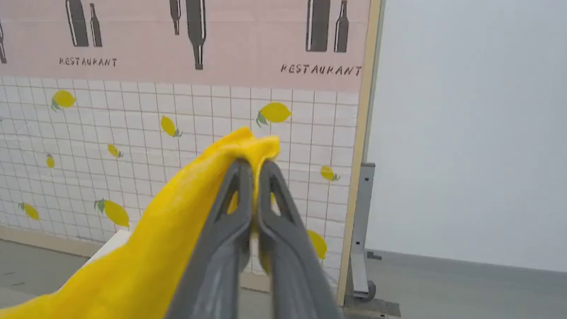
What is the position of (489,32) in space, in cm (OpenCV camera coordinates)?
(48.0, -29.8, 85.1)

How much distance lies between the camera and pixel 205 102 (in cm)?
84.1

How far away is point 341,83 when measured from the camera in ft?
2.549

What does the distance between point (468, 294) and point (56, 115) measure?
1288mm

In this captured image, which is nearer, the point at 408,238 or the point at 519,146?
the point at 519,146

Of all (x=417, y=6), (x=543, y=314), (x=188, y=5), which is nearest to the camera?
(x=188, y=5)

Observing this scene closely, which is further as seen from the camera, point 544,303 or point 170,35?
point 544,303

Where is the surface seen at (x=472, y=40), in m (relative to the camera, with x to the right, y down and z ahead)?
(0.447, -0.282, 0.863)

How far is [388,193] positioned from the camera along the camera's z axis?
3.443ft

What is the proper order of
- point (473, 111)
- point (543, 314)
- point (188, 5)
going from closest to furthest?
point (188, 5) → point (473, 111) → point (543, 314)

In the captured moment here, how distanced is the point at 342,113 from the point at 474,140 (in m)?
0.391

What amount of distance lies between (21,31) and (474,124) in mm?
1205

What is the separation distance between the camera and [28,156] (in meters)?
0.999

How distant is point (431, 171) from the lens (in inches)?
39.60

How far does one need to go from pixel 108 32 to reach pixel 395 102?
751 millimetres

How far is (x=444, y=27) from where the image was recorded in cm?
86.0

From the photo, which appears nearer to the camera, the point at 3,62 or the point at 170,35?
the point at 170,35

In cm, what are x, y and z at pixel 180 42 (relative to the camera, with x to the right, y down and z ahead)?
(-24.1, -27.5, 79.0)

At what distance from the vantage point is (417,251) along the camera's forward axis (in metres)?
1.113

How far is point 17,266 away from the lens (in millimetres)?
1076

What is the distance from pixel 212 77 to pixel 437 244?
80.6cm

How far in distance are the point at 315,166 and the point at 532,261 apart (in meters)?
0.709

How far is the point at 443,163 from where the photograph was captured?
0.991 m
